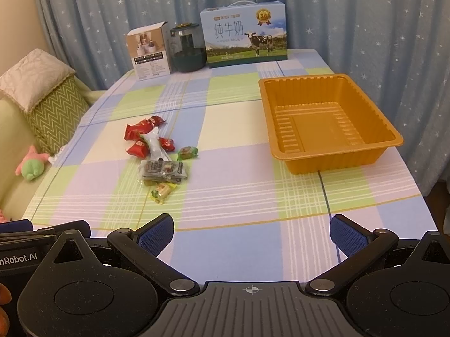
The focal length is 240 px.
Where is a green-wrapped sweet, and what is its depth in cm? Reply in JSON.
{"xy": [188, 152], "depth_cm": 40.5}
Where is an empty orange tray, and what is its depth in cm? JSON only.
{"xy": [342, 158], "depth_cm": 33.1}
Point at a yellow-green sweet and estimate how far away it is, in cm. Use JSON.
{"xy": [161, 192], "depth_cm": 34.6}
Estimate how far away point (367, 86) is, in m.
0.84
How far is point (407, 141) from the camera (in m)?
0.99
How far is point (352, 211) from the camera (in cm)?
29.5
